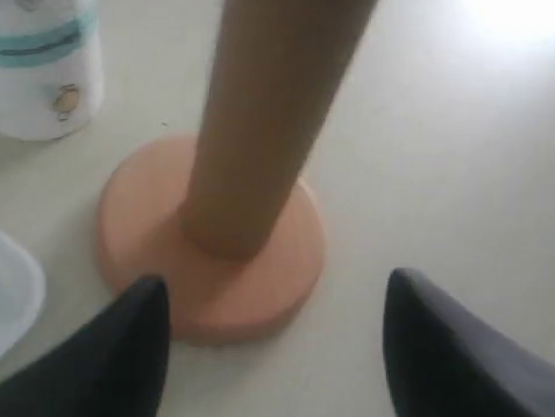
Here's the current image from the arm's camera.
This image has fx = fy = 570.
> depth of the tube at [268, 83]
0.195 m
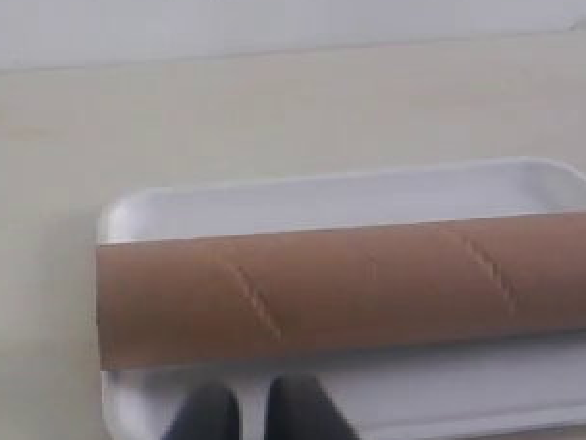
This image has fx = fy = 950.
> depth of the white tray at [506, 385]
0.392 m
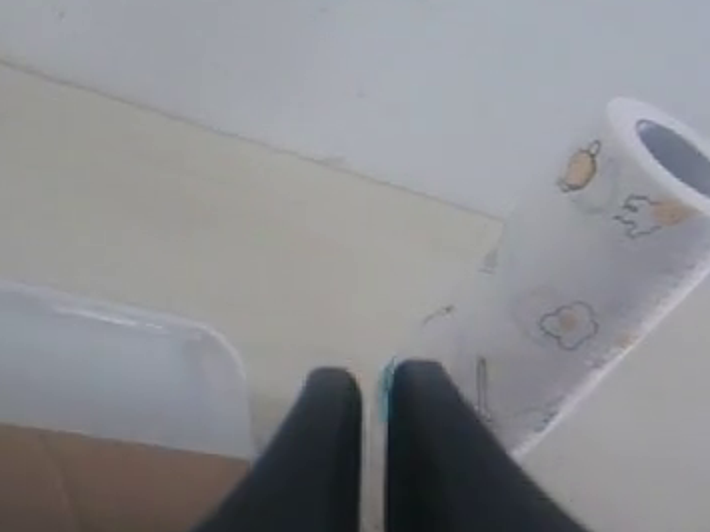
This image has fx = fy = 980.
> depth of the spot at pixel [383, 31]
0.658 m
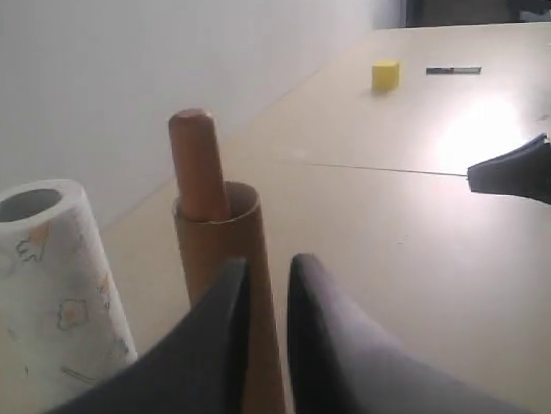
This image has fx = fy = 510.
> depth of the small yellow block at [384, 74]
1.381 m
